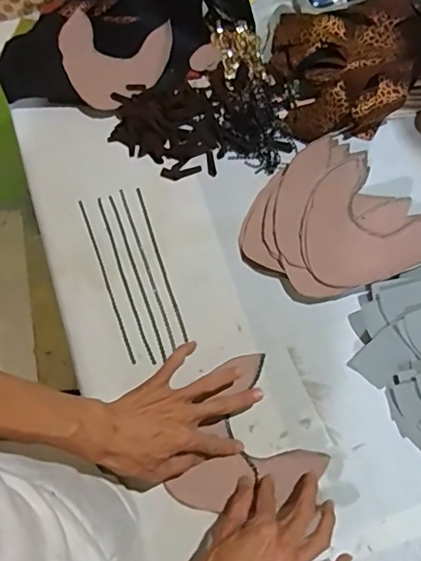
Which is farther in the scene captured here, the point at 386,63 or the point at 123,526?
the point at 386,63

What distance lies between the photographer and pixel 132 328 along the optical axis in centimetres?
66.2

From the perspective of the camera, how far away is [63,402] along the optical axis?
481 millimetres

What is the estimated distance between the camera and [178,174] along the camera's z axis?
0.719 meters

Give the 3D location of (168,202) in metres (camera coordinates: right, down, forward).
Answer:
(-0.059, -0.108, 0.710)

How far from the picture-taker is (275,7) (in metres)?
0.728

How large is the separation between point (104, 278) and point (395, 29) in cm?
52.4

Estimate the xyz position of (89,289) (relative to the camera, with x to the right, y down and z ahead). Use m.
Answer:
(-0.158, 0.011, 0.680)

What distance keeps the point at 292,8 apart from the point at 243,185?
11.28 inches

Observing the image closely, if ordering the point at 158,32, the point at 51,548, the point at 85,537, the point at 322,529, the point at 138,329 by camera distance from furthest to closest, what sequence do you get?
the point at 158,32 > the point at 138,329 > the point at 322,529 > the point at 85,537 > the point at 51,548

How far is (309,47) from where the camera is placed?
69.7 centimetres

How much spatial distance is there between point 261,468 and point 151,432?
150mm

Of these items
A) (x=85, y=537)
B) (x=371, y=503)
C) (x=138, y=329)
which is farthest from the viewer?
(x=138, y=329)

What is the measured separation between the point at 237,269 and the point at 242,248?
29mm

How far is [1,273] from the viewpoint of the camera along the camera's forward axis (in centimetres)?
155.0

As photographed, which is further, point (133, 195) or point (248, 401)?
point (133, 195)

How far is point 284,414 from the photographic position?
0.623 meters

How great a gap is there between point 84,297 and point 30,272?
94.1 cm

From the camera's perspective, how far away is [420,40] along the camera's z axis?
2.318ft

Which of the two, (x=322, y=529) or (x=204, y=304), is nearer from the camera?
(x=322, y=529)

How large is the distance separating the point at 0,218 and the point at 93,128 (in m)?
0.948

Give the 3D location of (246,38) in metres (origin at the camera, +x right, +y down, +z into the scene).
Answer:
(0.053, -0.358, 0.736)

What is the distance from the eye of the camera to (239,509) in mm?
561
